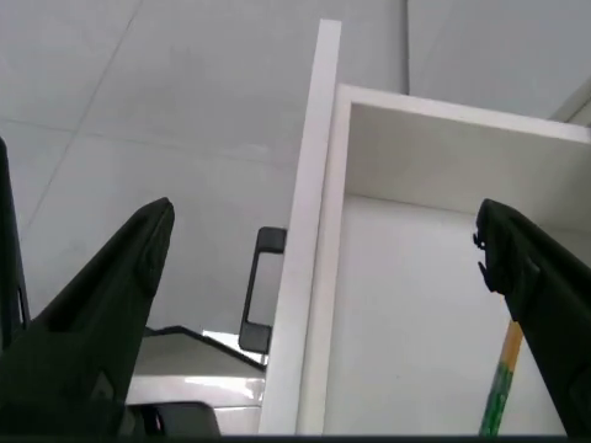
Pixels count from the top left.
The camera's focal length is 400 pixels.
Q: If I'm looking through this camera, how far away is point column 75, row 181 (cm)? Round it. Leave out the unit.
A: 86
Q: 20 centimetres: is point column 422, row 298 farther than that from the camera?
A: yes
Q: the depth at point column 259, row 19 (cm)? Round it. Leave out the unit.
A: 103
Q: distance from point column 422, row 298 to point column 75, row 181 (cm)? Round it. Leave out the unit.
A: 78
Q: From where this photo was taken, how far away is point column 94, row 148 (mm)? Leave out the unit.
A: 895
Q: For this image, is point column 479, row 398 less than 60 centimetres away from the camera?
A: yes
